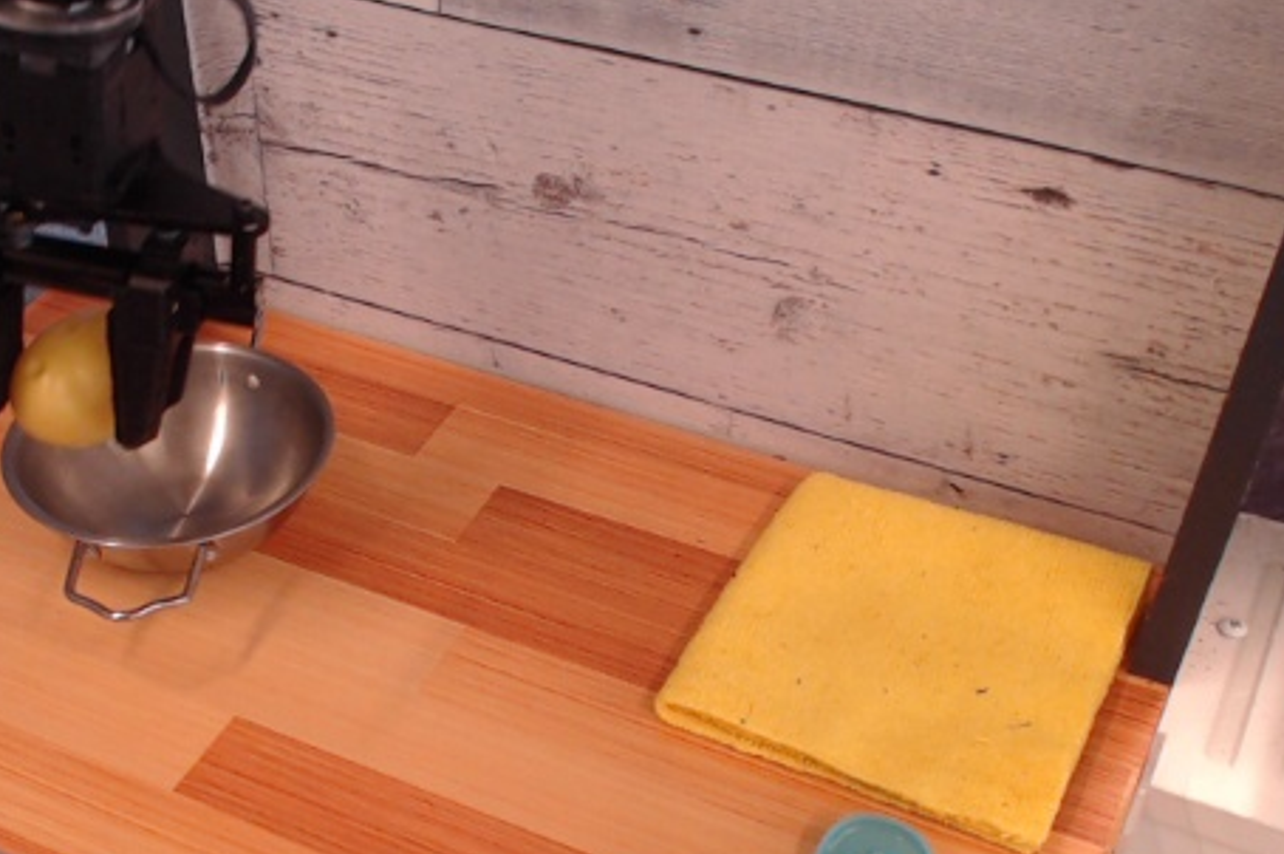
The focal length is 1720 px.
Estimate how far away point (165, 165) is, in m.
0.430
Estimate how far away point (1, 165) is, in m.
0.405
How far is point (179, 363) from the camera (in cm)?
45.5
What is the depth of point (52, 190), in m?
0.407
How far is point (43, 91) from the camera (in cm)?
39.2
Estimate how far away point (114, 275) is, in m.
0.426
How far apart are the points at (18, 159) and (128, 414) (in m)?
0.068
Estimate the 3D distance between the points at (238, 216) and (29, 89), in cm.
5.5
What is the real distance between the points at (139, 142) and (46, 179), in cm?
3.1
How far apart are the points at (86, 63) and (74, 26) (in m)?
0.011
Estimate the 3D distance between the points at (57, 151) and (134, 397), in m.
0.064
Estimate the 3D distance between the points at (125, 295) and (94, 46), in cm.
6.0
